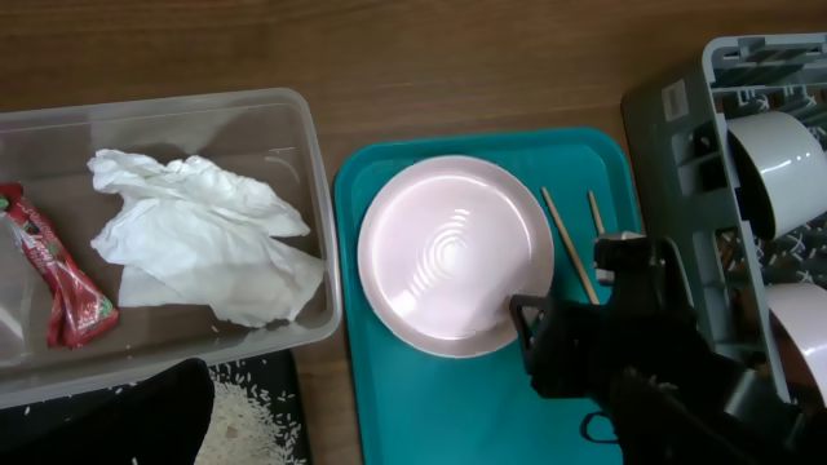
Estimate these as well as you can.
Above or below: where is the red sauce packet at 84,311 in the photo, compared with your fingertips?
above
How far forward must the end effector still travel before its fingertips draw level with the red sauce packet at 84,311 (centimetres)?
19.9
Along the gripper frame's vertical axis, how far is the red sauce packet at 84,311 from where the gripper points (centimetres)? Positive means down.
13.0
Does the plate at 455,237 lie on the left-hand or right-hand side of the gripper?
right
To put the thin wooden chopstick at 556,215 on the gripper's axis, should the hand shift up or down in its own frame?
down
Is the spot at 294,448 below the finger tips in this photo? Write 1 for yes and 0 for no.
1
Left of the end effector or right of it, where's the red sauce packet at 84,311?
left
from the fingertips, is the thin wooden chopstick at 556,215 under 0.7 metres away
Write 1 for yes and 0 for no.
1
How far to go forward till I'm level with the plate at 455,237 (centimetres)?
29.3
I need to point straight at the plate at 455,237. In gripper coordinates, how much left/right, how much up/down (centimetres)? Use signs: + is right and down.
3.9, 11.0
